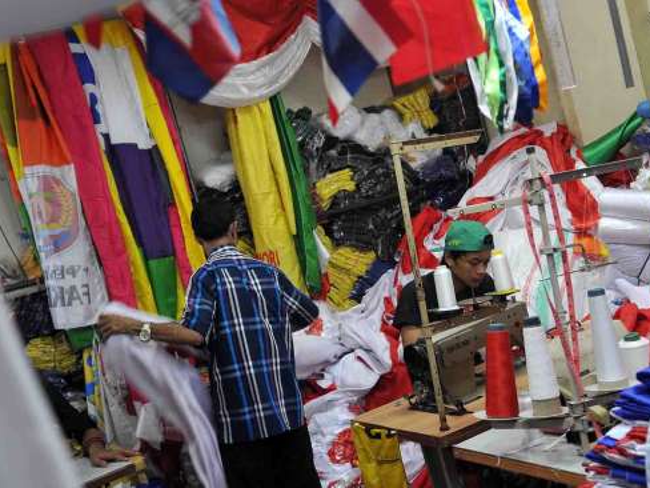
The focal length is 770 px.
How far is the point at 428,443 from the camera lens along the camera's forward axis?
247 centimetres

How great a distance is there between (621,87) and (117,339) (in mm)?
3585

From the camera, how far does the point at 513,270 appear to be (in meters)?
4.13

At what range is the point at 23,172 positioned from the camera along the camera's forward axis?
12.8ft

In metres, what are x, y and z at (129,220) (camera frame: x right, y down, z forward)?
(-1.06, -0.13, 4.20)

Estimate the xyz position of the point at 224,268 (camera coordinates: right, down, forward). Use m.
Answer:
(-0.35, 0.09, 2.69)

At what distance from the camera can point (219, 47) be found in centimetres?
112

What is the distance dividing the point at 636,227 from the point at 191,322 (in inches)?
86.7

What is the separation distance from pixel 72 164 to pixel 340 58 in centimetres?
305

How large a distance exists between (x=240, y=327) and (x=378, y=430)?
0.68 meters

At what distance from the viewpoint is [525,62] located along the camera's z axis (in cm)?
217

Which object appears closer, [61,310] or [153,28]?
[153,28]

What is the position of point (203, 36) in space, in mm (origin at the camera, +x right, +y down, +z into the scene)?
(-175, -298, 1110)

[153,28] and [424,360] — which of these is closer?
[153,28]

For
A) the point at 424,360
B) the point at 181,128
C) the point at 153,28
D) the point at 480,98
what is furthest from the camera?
the point at 181,128

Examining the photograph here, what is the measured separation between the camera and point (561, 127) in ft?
15.7

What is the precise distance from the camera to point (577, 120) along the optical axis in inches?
189

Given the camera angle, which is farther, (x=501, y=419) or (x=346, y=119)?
(x=346, y=119)

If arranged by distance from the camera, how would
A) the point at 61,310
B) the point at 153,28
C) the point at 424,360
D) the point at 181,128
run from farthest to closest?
the point at 181,128
the point at 61,310
the point at 424,360
the point at 153,28

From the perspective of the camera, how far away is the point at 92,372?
391cm

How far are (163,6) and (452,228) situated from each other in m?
2.21

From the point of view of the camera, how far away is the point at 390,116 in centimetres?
514

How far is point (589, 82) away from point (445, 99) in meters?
0.97
